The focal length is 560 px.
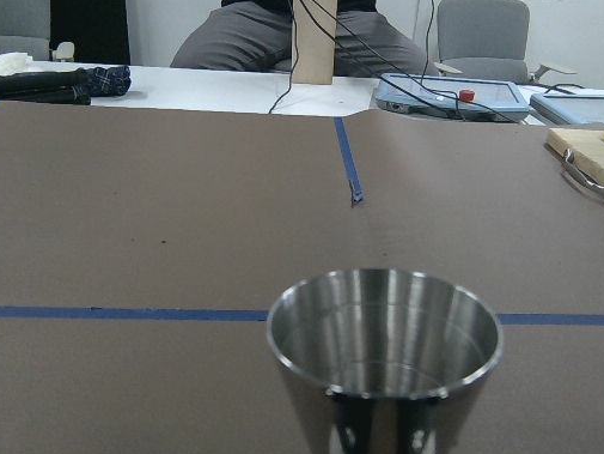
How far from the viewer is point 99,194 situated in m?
0.463

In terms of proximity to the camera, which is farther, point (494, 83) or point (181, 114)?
point (494, 83)

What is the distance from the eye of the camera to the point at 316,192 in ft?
1.589

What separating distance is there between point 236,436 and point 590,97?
1.157 m

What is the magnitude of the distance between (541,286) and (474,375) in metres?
0.222

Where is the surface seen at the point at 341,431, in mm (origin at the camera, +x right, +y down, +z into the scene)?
(12, 61, 168)

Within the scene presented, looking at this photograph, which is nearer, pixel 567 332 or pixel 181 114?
pixel 567 332

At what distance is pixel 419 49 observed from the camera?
1451 millimetres

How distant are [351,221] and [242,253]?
97mm

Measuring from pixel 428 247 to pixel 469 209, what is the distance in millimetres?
81

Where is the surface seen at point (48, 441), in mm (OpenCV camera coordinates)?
(-108, 91, 246)

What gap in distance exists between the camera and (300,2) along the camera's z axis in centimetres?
118.1

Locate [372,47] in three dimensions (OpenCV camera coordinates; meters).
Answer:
(0.187, -0.477, 1.458)

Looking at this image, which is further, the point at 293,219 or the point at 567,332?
the point at 293,219

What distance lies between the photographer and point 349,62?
58.64 inches

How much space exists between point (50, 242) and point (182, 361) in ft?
0.529

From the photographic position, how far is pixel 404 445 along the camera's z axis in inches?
6.51

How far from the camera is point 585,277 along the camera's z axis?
375mm

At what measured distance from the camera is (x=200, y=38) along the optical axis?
141.4 centimetres

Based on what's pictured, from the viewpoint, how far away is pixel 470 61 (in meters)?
2.271

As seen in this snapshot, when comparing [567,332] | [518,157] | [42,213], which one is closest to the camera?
[567,332]

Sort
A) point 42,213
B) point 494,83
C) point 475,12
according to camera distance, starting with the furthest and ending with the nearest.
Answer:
1. point 475,12
2. point 494,83
3. point 42,213

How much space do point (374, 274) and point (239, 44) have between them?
1317 mm
